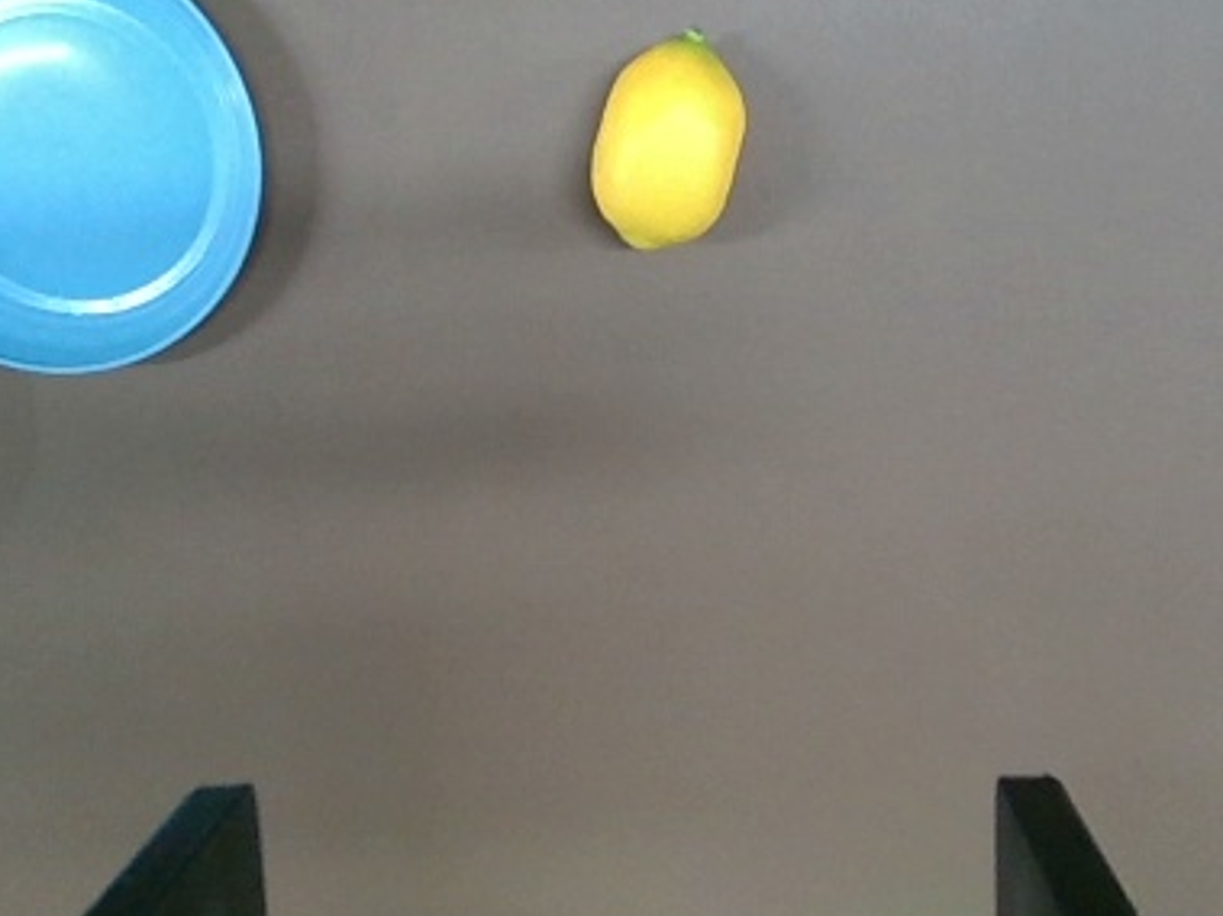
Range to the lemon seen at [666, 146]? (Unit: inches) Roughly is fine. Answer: 20
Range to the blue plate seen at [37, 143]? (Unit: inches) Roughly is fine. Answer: 22
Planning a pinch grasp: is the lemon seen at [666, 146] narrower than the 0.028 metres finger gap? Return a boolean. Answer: False
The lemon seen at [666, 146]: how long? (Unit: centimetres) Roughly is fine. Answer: 9
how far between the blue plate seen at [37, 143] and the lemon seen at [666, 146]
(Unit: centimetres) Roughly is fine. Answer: 29
